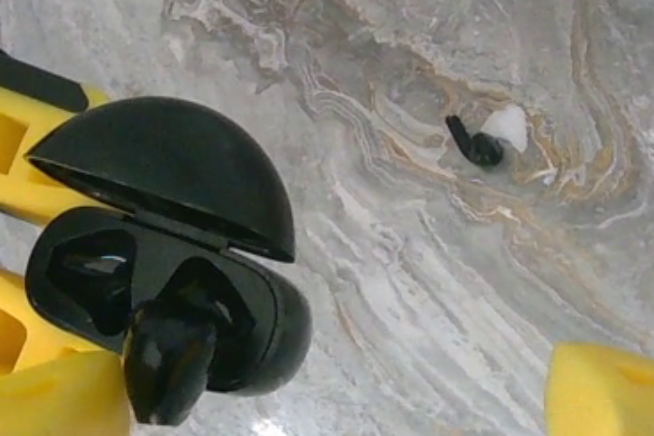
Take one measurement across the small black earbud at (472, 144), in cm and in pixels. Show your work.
Actual size ≈ 2.7 cm
Edges: (449, 131), (502, 161)
Size in pixels = √((502 − 449)² + (161 − 131)²) = 61 px
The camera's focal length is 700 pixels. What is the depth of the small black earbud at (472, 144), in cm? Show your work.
Distance from the camera = focal length × actual size ÷ size in pixels = 700 × 2.7 ÷ 61 = 31.0 cm
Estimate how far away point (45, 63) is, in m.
0.459
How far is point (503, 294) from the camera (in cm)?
28.1
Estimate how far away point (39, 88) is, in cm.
13.2
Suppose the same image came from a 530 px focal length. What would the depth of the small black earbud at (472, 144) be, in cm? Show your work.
Distance from the camera = focal length × actual size ÷ size in pixels = 530 × 2.7 ÷ 61 = 23.5 cm
